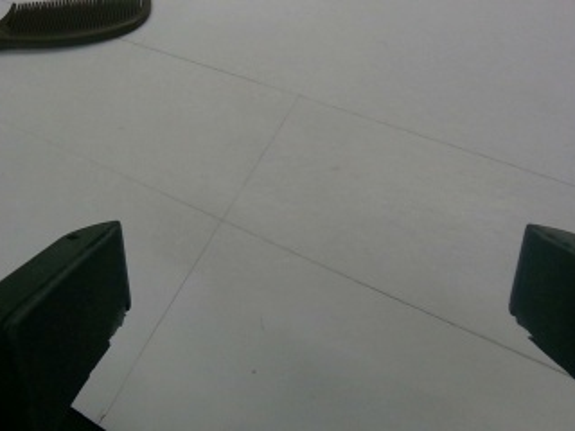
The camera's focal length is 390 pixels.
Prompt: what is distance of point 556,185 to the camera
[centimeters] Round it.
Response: 20 centimeters

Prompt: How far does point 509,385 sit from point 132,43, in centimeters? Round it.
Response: 30 centimeters

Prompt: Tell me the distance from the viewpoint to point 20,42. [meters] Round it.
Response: 0.27 meters

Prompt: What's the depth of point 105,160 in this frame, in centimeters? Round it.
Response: 23 centimeters

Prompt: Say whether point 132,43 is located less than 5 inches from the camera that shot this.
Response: no

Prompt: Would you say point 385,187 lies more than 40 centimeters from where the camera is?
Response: no

